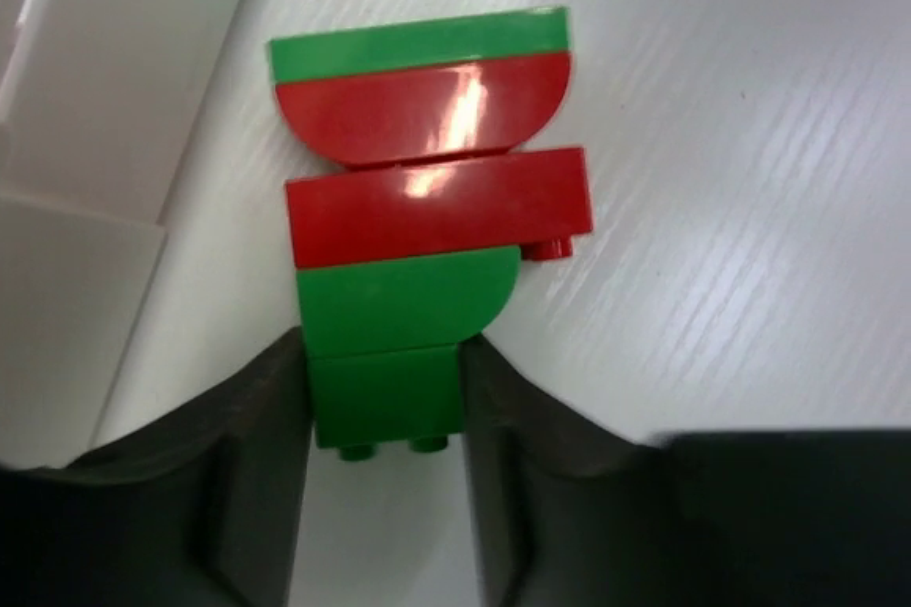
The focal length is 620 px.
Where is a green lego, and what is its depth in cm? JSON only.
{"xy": [413, 302], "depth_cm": 13.1}
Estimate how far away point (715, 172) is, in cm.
15.8
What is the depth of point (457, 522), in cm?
15.9
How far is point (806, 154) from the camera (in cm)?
15.8
